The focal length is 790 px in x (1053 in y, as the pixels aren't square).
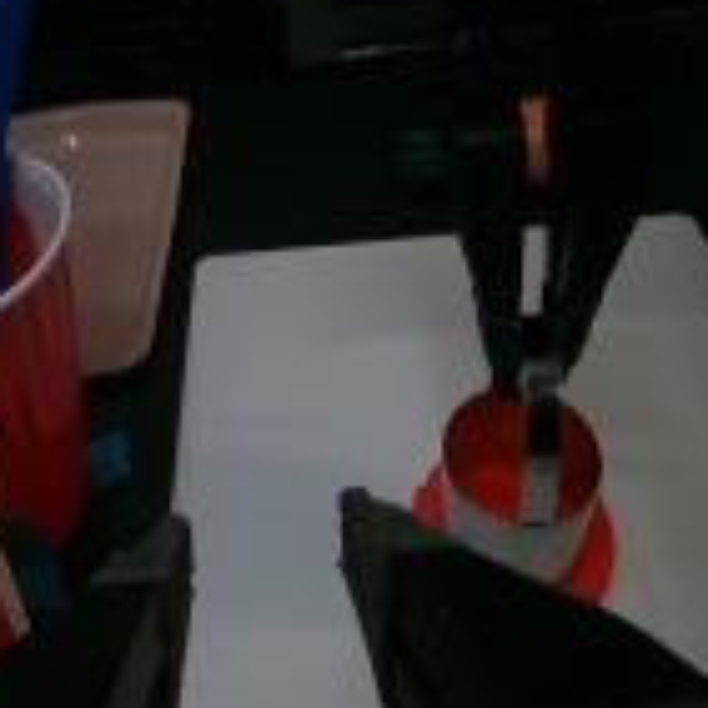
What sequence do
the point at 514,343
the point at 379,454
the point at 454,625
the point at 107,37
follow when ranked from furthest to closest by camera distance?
the point at 107,37
the point at 379,454
the point at 514,343
the point at 454,625

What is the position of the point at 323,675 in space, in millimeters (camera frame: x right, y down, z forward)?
(-11, 88, 283)

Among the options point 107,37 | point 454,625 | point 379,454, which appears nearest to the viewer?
point 454,625

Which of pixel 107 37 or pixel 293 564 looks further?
pixel 107 37

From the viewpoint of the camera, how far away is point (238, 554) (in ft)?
1.033

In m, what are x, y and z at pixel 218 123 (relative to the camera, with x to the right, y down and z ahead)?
(-0.090, -0.115, 0.520)

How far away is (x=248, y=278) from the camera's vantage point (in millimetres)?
421

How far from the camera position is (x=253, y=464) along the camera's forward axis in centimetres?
34.5

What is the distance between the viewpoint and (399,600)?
0.115m

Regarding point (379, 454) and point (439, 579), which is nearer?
point (439, 579)

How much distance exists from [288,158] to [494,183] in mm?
271

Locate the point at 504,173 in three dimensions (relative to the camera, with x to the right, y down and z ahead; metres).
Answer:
(0.043, -0.039, 0.238)

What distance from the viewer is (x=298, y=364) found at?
0.382 m

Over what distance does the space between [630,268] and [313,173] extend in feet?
0.596

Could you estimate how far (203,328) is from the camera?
1.301 ft

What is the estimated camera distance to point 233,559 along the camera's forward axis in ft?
1.030

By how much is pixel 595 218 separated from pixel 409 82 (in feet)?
1.041

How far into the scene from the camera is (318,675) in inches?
11.14

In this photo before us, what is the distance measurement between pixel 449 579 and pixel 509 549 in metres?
0.173

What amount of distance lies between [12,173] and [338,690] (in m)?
0.197

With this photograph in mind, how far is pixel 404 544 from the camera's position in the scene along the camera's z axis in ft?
0.393

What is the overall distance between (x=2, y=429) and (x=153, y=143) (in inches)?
10.67

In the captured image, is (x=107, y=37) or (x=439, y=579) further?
(x=107, y=37)
